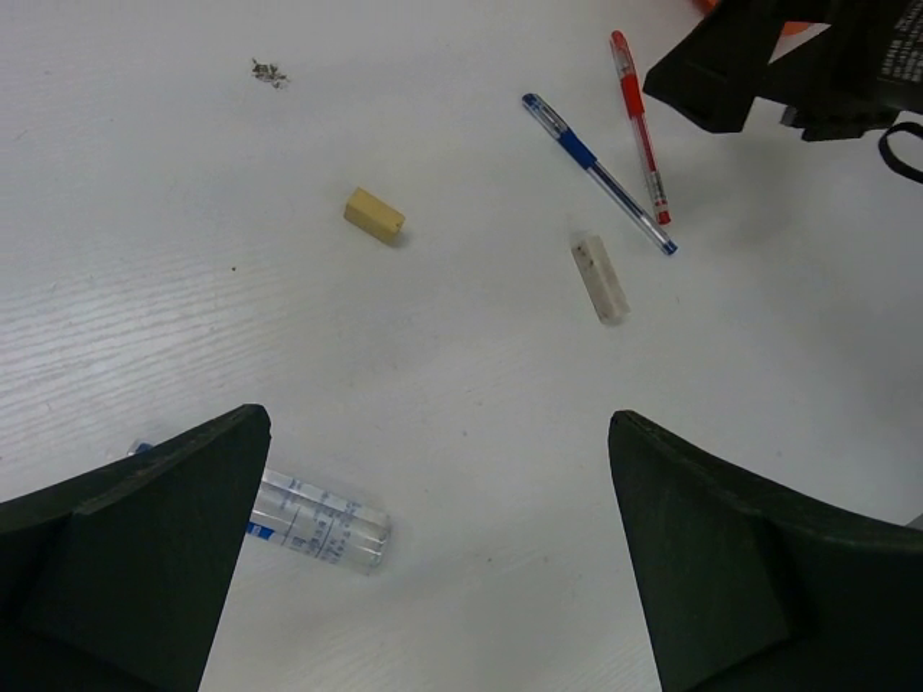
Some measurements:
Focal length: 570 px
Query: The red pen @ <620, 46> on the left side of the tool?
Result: no
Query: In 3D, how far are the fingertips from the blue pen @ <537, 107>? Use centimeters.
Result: 30.1 centimeters
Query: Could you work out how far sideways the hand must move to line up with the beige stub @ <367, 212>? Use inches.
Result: left 1.8 inches
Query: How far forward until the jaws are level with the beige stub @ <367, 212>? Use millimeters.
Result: 181 millimeters
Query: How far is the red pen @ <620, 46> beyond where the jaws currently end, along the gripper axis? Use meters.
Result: 0.354 meters
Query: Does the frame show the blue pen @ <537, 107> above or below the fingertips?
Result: above
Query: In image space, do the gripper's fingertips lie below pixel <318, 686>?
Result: no
